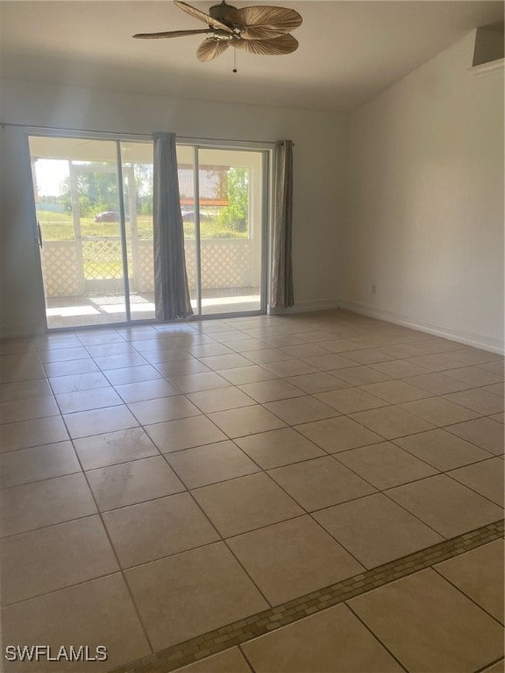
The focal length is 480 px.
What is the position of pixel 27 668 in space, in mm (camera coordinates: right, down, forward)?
(-664, 980, 1410)

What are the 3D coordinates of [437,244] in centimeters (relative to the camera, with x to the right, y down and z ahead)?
(200, -99, 515)

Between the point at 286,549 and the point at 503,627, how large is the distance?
0.78 m

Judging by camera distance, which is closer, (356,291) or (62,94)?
(62,94)

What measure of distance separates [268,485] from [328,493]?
29 centimetres

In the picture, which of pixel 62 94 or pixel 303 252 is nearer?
pixel 62 94

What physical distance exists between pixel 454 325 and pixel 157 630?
174 inches

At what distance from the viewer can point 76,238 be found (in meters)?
6.49

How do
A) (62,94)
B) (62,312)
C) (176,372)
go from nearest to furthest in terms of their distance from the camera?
1. (176,372)
2. (62,94)
3. (62,312)

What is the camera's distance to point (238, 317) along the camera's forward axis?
20.4 feet

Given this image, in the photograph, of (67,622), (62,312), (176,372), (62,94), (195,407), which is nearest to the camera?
(67,622)

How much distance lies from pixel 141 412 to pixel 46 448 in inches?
26.2

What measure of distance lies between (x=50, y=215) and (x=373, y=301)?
4211mm

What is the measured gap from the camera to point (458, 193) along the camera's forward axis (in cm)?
484

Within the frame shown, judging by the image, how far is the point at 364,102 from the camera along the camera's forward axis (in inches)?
234

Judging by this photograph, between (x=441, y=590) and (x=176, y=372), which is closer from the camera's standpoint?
(x=441, y=590)

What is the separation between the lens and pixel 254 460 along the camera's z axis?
8.51ft

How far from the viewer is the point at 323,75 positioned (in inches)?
200

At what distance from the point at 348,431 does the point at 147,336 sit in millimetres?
2906

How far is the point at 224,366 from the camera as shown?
4176mm

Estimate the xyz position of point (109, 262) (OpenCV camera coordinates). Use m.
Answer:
(-1.94, -1.00, 6.48)

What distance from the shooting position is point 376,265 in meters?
6.10

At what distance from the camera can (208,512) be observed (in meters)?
2.14
